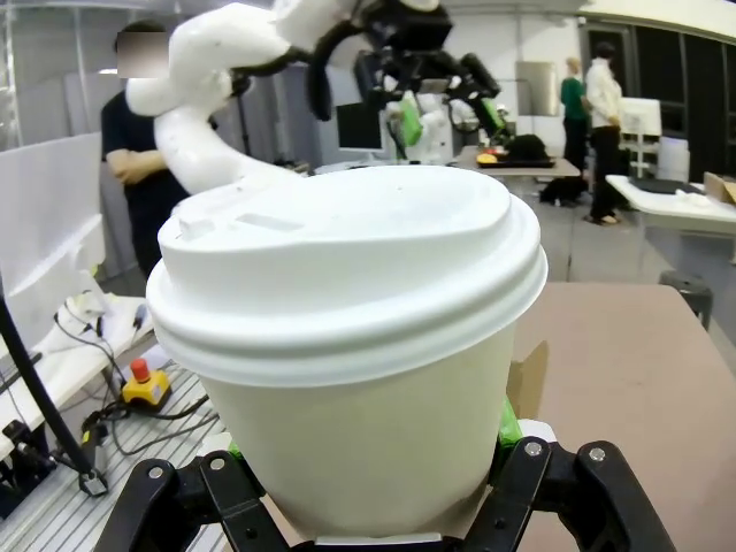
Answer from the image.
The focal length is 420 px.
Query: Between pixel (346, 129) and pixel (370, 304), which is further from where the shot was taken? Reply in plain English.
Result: Pixel (346, 129) is further.
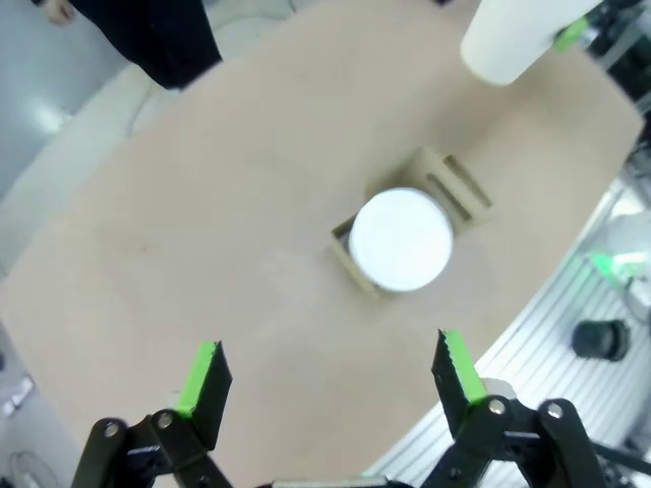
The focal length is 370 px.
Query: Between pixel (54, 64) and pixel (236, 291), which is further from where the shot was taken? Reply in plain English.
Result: Pixel (54, 64) is further.
